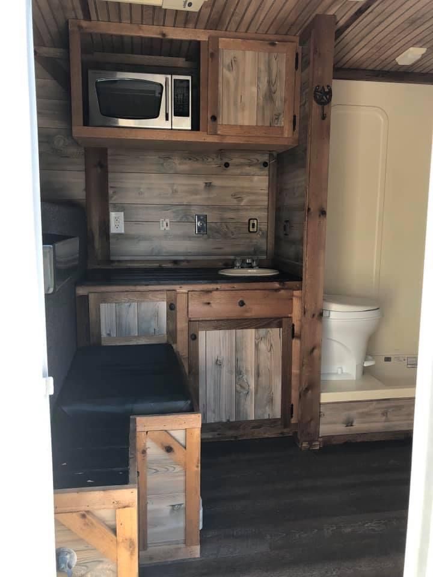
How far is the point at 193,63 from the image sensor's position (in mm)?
2895

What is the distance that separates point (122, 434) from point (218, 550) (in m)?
0.66

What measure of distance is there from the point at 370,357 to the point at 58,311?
207 cm

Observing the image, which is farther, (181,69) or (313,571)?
(181,69)

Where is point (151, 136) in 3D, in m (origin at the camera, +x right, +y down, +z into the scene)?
(-0.34, -0.81, 2.51)

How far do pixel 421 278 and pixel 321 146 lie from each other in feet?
4.50

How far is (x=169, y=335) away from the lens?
8.37 feet

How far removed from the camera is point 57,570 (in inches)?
48.6

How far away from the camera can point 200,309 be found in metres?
2.55

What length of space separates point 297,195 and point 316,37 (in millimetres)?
794

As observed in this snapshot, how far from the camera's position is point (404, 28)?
2.43 meters

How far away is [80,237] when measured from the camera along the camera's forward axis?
2.56 metres

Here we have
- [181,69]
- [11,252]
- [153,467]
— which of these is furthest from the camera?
[181,69]

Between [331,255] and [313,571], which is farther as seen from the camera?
[331,255]

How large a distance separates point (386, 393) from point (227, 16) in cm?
216

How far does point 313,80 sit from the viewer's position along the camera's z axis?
2391mm

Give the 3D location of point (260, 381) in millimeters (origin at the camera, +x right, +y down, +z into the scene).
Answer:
(245, 525, 2664)

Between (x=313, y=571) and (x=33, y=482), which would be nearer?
(x=33, y=482)

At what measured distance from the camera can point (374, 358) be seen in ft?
10.7

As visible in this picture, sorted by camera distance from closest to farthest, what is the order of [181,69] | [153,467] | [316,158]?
1. [153,467]
2. [316,158]
3. [181,69]

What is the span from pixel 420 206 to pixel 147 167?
1.83m

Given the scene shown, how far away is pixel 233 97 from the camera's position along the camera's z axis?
2531mm

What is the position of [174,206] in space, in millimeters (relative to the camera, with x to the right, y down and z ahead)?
(-269, -528, 3049)
